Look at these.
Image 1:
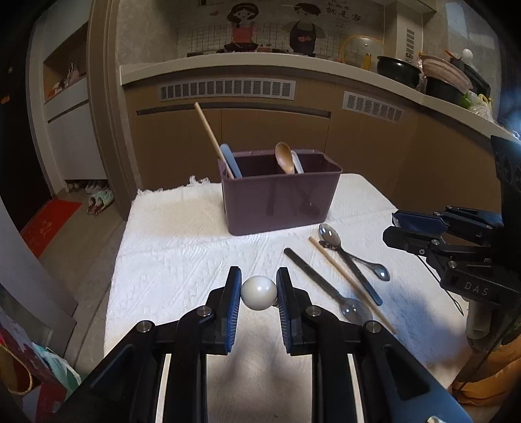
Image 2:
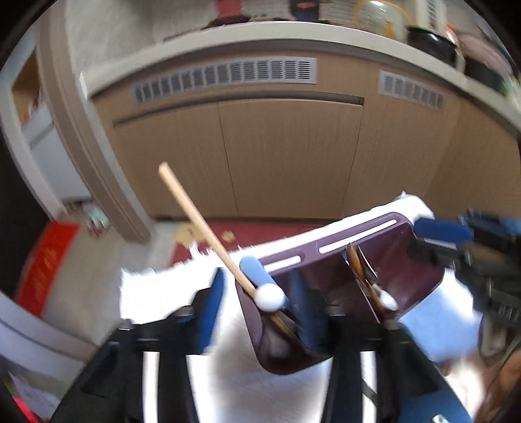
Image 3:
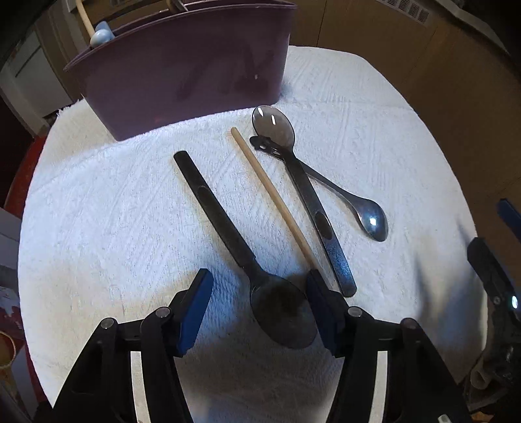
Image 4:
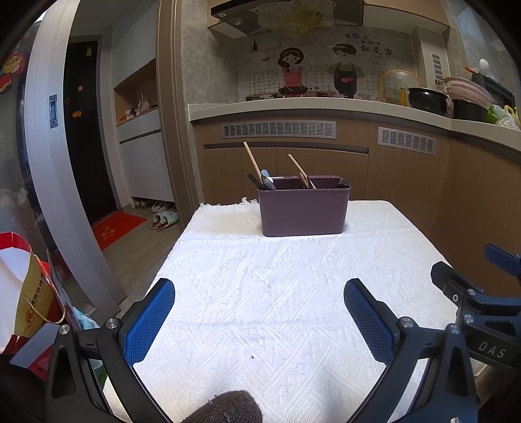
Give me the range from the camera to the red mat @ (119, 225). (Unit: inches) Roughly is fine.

67 inches.

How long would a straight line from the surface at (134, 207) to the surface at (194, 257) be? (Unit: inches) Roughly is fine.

86 inches.

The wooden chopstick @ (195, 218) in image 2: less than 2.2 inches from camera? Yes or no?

No.

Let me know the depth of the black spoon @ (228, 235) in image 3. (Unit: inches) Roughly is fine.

5 inches.

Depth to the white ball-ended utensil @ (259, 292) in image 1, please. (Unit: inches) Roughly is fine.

4 inches.

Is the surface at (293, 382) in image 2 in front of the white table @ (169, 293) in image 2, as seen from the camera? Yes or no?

Yes.

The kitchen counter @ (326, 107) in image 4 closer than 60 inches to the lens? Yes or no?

Yes.

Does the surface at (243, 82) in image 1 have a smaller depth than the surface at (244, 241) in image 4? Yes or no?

No.

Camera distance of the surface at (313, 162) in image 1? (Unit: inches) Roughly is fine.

14 inches.

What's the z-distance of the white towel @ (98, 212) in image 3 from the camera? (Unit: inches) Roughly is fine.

5 inches.

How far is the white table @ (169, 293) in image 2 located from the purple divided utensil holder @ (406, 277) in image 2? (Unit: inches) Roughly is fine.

12 inches.

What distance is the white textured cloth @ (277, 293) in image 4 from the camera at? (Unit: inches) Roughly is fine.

12 inches.

